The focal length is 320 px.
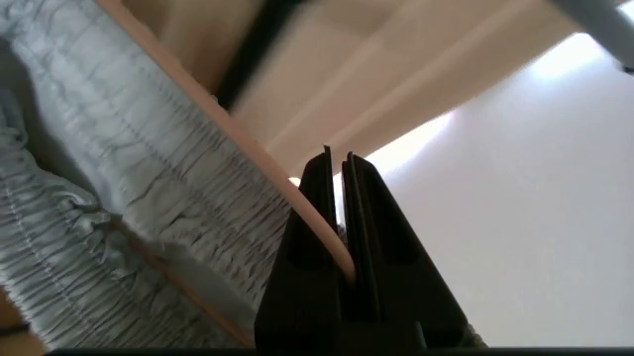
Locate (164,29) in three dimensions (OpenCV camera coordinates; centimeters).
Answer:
(-25.4, -25.7, 54.2)

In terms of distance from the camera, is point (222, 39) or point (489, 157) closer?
point (222, 39)

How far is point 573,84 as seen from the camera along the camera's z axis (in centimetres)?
71.6

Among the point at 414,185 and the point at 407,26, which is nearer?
the point at 407,26

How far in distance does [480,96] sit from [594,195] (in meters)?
0.35

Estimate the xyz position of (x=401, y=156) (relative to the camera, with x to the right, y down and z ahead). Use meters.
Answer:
(0.282, -0.079, 1.066)

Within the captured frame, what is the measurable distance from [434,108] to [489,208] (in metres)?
0.33

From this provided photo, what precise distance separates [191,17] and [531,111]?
0.78m

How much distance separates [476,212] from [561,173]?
0.23m

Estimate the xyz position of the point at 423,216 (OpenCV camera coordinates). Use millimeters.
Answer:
(346, 113, 1043)

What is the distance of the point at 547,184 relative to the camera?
0.79 meters

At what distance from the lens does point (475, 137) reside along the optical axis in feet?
2.91

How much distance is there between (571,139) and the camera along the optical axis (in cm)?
73.8

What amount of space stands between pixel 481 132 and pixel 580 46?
26.9 centimetres

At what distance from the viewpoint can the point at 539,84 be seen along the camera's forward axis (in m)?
0.76

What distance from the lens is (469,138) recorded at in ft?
2.96

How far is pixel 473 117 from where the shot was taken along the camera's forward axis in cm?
88.3

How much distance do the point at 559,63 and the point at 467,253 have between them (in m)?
0.54

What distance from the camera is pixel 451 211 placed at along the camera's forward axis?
972 millimetres

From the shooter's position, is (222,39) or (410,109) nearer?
(222,39)

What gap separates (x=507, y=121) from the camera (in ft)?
2.70
